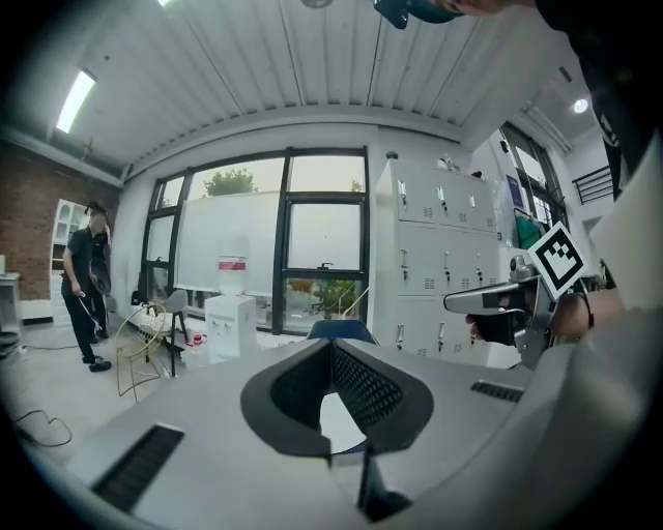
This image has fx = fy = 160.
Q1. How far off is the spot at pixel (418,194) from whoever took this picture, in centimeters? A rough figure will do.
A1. 93cm from the camera.

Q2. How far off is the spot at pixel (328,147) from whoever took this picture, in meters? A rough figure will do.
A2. Estimated at 1.76m.

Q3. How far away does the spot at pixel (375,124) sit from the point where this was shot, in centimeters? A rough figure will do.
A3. 145cm.

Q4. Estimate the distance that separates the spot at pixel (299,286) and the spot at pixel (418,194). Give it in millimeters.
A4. Approximately 1429mm.

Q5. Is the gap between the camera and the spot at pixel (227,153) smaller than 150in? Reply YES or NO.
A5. YES

